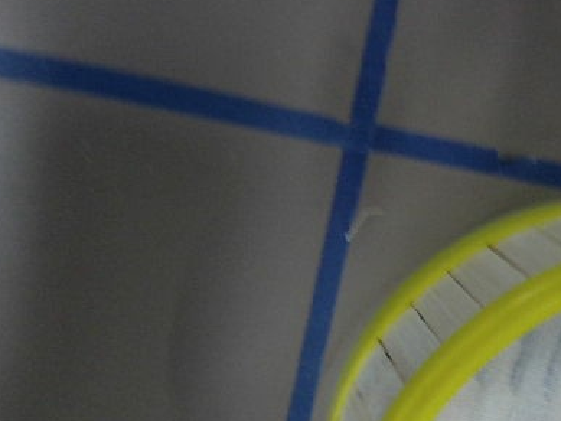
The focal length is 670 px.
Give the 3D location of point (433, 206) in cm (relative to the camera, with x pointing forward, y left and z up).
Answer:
(25.4, -5.9, 0.1)

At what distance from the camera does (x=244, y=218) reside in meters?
0.251

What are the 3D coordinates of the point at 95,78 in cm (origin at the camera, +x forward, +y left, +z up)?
(23.7, 6.3, 4.5)

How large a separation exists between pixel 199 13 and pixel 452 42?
9.1 centimetres

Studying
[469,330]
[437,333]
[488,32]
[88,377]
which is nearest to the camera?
[469,330]

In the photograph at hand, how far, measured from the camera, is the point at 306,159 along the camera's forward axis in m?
0.247

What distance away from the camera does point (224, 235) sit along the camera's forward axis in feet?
0.828

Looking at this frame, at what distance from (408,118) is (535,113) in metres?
0.050

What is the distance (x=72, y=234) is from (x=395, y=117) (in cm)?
12.5

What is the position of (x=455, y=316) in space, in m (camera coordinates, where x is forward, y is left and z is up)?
(0.219, -0.059, -0.036)

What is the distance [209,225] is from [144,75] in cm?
5.8

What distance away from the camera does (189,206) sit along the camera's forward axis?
249 millimetres

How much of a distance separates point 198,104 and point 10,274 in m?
0.092

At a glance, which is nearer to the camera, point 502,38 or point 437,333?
point 437,333

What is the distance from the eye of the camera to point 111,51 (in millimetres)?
235

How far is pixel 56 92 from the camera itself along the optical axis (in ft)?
0.779

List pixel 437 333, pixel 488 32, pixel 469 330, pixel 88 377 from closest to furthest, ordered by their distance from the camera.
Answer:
pixel 469 330, pixel 437 333, pixel 488 32, pixel 88 377

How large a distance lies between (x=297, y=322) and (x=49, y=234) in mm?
97

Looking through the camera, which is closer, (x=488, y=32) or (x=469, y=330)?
(x=469, y=330)

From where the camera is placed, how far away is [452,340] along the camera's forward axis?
7.94 inches

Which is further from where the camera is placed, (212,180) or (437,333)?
(212,180)

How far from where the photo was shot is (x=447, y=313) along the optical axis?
22.4 cm

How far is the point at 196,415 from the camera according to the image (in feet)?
0.882
